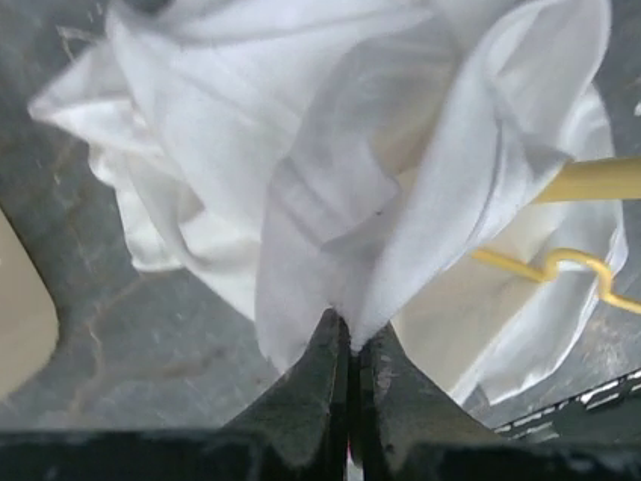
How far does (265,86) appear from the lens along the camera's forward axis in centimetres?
30.5

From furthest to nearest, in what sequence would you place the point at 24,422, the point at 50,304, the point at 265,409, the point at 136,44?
the point at 24,422 > the point at 50,304 > the point at 136,44 > the point at 265,409

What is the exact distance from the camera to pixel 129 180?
350 millimetres

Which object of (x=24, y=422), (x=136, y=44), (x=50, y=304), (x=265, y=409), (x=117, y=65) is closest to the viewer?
(x=265, y=409)

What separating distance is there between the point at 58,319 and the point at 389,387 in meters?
0.334

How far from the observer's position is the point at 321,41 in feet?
0.977

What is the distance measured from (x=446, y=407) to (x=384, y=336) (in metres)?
0.038

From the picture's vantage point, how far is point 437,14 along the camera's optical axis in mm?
300

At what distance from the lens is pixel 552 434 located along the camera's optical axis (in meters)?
0.366

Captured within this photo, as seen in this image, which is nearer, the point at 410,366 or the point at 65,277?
the point at 410,366

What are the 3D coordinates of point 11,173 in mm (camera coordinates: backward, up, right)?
(-373, 41, -188)

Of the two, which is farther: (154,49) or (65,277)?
(65,277)

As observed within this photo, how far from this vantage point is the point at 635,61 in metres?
0.326

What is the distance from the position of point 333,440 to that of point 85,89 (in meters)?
0.316

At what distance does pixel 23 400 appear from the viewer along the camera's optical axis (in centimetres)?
39.8

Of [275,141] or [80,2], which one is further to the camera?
[80,2]

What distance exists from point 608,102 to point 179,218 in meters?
0.258

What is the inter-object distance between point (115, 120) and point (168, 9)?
0.067 metres

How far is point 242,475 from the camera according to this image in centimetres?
3.3

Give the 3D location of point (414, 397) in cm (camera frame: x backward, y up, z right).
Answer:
(-8.9, -2.4, 1.4)

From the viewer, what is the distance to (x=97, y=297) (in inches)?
15.00

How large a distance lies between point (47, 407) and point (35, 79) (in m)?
0.208

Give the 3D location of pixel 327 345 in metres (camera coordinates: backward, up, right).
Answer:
(-0.115, -0.020, 0.001)
